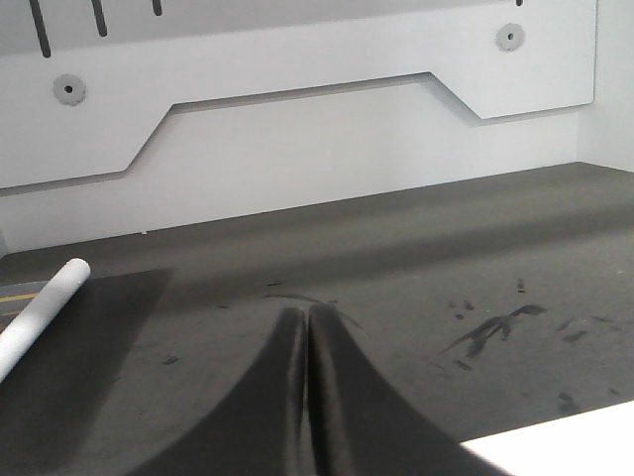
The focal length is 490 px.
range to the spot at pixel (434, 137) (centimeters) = 103.7
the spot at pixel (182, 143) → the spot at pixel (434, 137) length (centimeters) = 52.0
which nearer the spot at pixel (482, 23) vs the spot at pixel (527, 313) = spot at pixel (527, 313)
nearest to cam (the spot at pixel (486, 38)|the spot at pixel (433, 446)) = spot at pixel (433, 446)
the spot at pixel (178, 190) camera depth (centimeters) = 97.6
